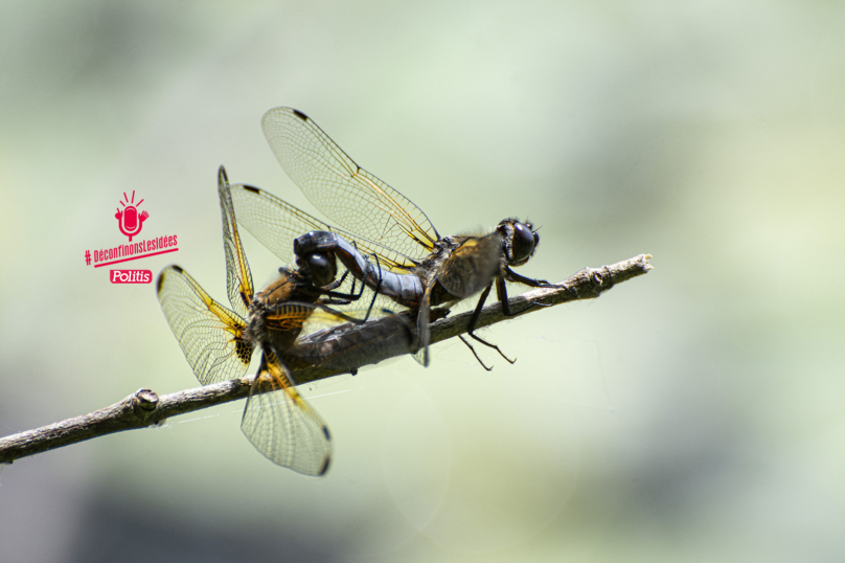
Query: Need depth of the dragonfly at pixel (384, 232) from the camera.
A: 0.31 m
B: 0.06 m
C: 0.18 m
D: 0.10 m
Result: D
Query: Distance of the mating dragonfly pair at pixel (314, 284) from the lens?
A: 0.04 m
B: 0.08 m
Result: B
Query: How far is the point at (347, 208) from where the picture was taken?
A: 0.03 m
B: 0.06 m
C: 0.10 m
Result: C
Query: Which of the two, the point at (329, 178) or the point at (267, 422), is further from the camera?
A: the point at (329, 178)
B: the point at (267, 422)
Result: A
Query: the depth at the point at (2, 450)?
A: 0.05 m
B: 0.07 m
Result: B
